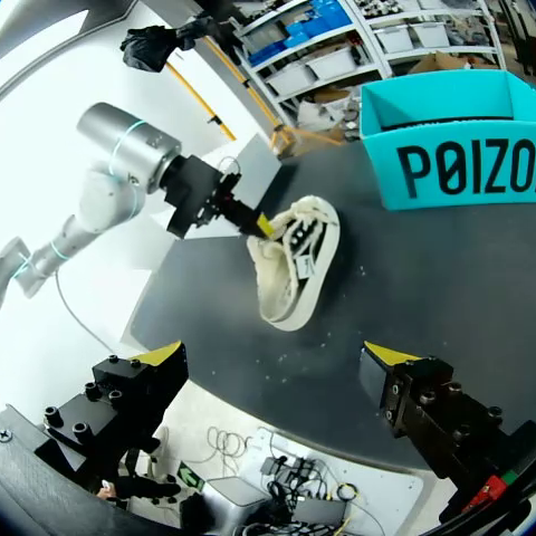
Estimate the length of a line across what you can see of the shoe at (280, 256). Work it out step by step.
Real size ≈ 13.7 cm
Endpoints: (247, 244), (325, 273)
Size in the image = sqrt((325 - 247)^2 + (273 - 244)^2) = 83 px
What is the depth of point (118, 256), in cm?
139.3
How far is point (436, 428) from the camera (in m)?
0.041
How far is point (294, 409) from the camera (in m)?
0.290
